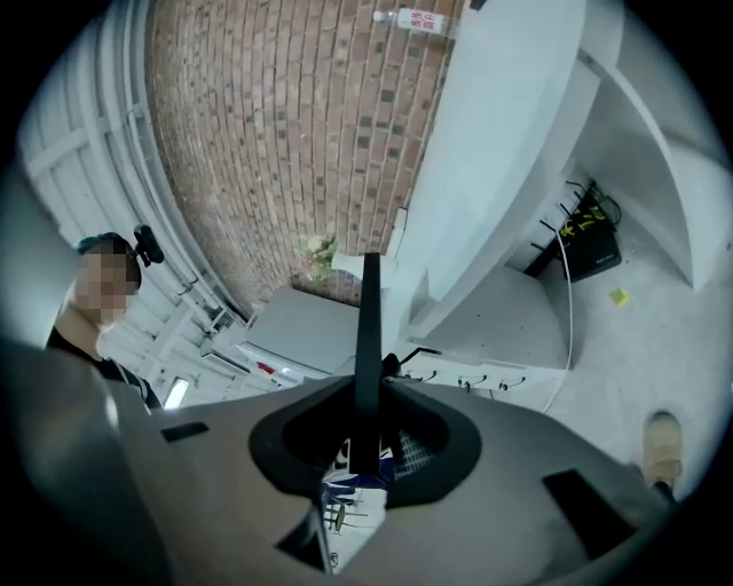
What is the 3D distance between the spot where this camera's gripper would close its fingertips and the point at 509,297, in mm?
684

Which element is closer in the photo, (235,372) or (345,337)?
(345,337)

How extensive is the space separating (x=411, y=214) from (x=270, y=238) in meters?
0.901

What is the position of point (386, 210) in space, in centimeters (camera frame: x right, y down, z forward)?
(9.8, -33.5, 72.5)

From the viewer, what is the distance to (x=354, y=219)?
2.610ft

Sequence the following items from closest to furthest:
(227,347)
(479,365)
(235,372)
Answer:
1. (479,365)
2. (227,347)
3. (235,372)

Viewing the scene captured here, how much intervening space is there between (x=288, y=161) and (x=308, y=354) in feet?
3.362

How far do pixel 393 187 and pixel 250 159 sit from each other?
2.345ft

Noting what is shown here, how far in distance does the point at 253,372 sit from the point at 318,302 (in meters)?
3.549

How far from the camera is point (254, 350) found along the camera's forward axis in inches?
36.30

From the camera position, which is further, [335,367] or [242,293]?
[242,293]

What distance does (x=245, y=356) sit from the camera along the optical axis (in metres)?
1.412

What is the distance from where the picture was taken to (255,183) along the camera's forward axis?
2.430 feet

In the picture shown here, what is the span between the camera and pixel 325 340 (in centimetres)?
104.2

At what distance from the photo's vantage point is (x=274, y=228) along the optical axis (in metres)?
0.948

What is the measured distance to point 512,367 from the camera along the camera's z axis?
1.217 feet

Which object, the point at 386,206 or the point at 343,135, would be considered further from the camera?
the point at 386,206

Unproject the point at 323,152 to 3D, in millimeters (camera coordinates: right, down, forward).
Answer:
(-166, -540, 589)

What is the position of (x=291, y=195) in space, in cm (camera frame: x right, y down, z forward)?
(-36.2, -44.9, 76.2)

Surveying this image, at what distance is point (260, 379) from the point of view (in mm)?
3604

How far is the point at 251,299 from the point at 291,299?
1.003m

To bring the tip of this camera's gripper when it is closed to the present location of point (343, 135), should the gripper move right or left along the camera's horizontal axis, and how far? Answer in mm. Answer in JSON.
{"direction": "left", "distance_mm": 74}

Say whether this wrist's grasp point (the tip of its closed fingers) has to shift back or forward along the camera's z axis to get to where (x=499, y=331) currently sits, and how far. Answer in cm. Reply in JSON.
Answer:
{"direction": "forward", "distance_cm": 32.4}

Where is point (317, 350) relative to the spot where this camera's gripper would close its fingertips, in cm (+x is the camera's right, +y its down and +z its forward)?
(-27.7, 34.6, 88.5)

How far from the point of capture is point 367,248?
0.913 m

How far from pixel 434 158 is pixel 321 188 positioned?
53.9 centimetres

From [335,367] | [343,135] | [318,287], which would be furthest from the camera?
[318,287]
